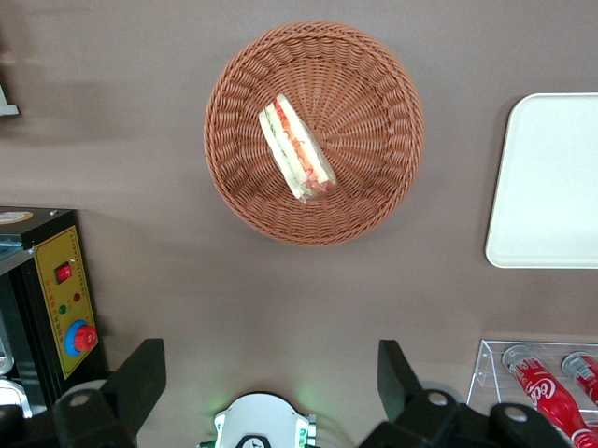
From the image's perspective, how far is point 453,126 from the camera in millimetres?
518

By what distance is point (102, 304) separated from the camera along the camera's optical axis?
0.649 m

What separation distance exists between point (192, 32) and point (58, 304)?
0.444 metres

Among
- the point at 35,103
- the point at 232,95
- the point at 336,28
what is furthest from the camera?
the point at 35,103

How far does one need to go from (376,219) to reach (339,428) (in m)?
0.472

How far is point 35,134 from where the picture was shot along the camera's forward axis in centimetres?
54.8

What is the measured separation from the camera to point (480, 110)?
1.670ft

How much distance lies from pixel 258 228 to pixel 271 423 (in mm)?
369

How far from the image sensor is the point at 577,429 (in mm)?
496

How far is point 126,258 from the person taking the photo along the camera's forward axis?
2.018 feet

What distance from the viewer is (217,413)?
72.6 cm

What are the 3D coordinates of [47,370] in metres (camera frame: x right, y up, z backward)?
(-0.381, -0.212, -0.540)

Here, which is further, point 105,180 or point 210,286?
point 210,286

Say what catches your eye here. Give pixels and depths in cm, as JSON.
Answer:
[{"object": "tray", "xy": [550, 176], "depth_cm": 53.6}, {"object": "sandwich", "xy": [295, 150], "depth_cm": 44.1}, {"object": "black control box", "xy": [56, 300], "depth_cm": 53.9}, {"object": "basket", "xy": [375, 85], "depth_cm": 48.9}]

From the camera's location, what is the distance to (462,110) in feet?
1.673

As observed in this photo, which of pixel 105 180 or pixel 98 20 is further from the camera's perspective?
pixel 105 180

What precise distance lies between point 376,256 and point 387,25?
0.336m

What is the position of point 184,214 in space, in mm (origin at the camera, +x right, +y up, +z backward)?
(-188, 24, -583)
